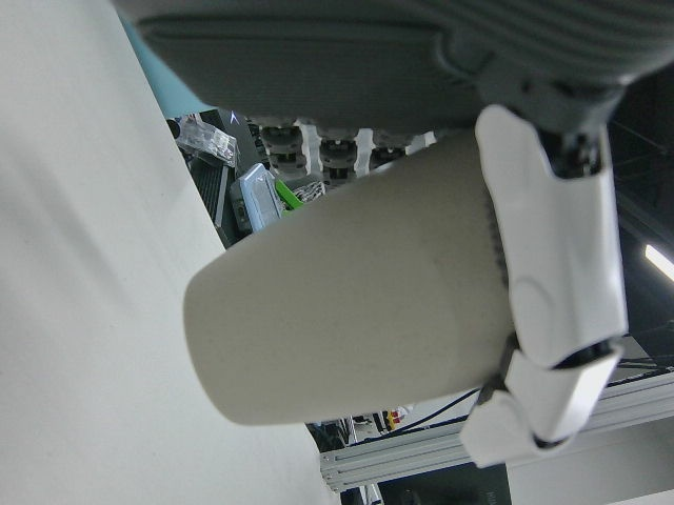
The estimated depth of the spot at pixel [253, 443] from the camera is 19.5 inches.
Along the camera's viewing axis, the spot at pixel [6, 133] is 10.1 inches out.
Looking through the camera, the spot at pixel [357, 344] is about 4.2 inches away.
